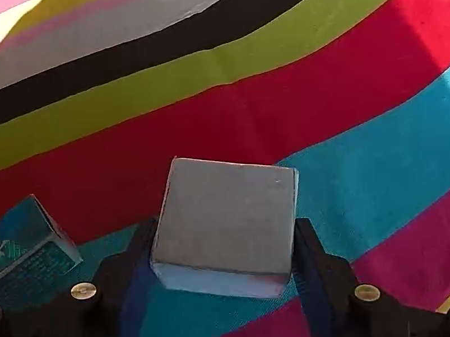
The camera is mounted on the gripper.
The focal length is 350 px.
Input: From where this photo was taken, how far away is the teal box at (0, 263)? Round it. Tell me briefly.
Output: 4 inches, roughly.
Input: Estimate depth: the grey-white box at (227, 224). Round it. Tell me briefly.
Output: Estimated at 4 inches.
